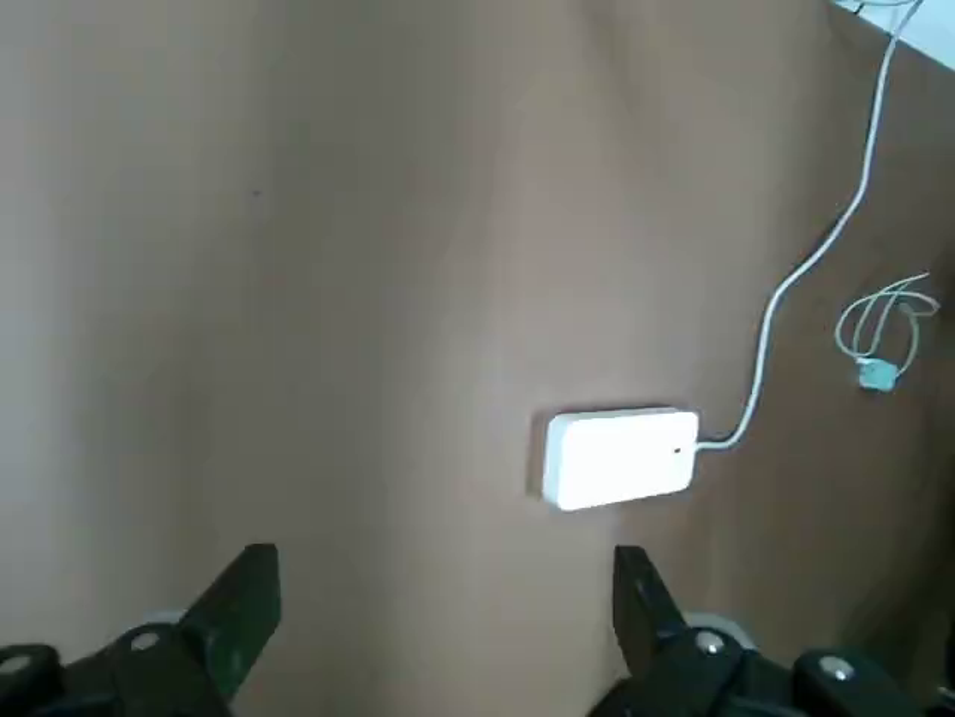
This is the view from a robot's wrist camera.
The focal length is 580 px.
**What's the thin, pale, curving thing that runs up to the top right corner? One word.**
Cable

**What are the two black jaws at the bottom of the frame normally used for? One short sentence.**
They're used to grip and pick up objects.

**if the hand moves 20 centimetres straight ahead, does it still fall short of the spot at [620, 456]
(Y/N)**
Y.

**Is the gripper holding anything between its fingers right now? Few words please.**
No, it's empty.

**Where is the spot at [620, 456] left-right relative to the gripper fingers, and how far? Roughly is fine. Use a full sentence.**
The side offset from the fingertips to the spot at [620, 456] works out to 14 centimetres right.

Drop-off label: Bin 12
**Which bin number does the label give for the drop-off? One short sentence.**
The label says bin 12.

